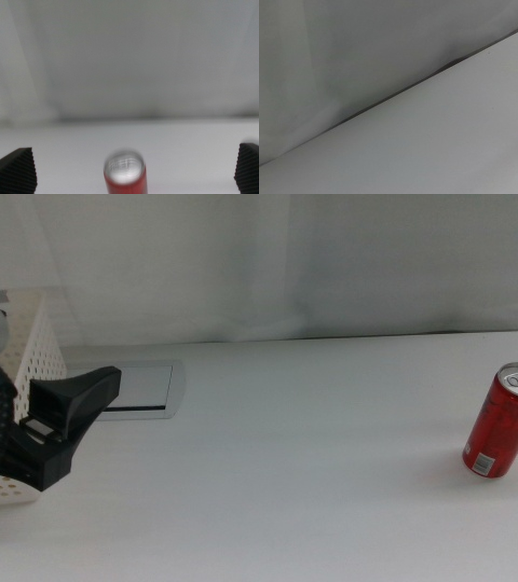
Question: Where along the depth axis is the spot at pixel (471, 70), counting from the camera?
Answer: around 627 millimeters

Question: What's the depth to the spot at pixel (296, 63)?
Answer: around 490 millimeters

Question: Estimate the distance between the camera and the spot at pixel (364, 117).
Answer: around 595 millimeters

Question: The spot at pixel (329, 129) is how far from the camera?
Answer: around 589 millimeters

Question: does the camera sit more than 400 millimeters from the spot at pixel (331, 176)
(Y/N)
Answer: Y

